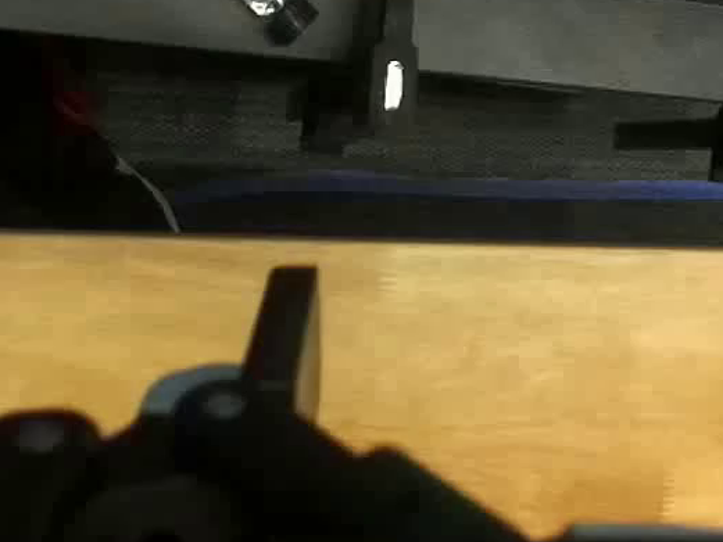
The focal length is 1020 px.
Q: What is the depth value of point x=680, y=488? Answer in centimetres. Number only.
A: 45.3
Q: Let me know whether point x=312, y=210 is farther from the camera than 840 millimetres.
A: Yep
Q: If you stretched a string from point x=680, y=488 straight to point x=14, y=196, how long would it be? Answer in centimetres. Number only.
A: 83.5
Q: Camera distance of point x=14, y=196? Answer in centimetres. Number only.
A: 109.1
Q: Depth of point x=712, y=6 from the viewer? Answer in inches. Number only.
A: 17.6
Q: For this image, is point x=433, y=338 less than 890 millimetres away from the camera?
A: Yep
